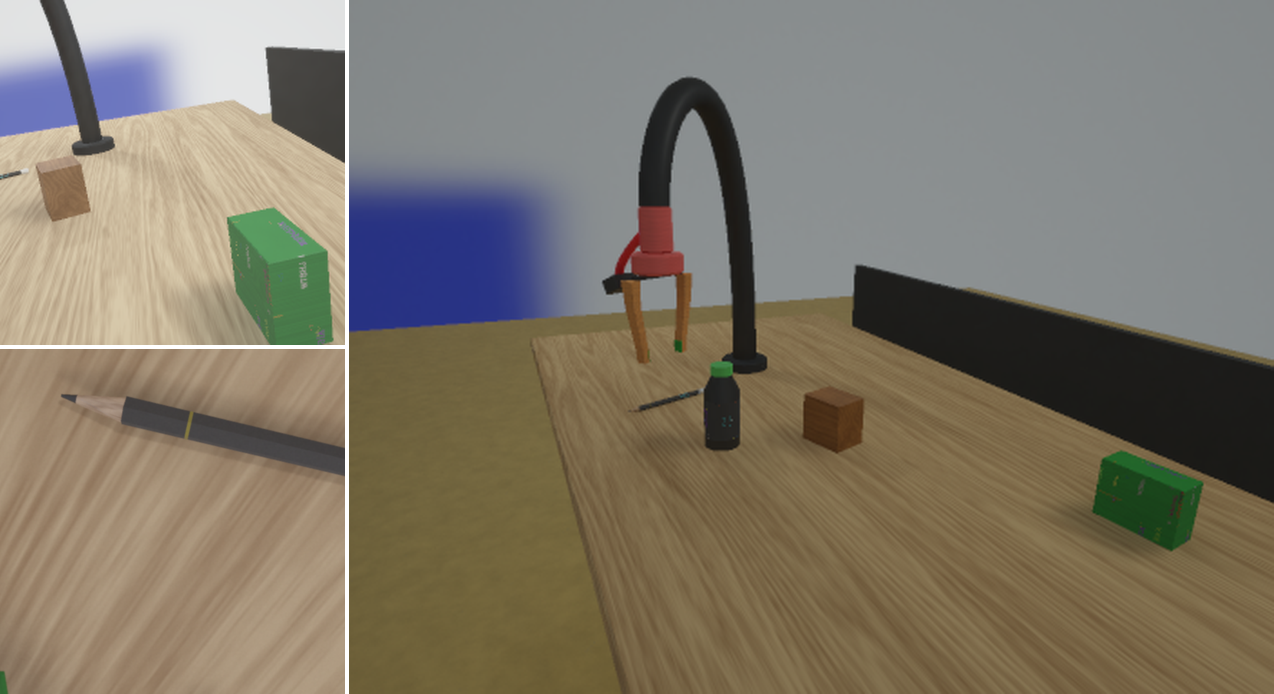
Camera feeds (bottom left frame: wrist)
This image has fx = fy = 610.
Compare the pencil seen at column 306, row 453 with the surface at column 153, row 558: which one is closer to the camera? The pencil seen at column 306, row 453.
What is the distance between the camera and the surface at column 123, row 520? 20.4 cm.
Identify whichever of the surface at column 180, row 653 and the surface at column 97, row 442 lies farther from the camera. The surface at column 180, row 653.
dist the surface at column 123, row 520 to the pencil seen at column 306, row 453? 6.5 cm.
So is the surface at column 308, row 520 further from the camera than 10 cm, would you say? Yes.
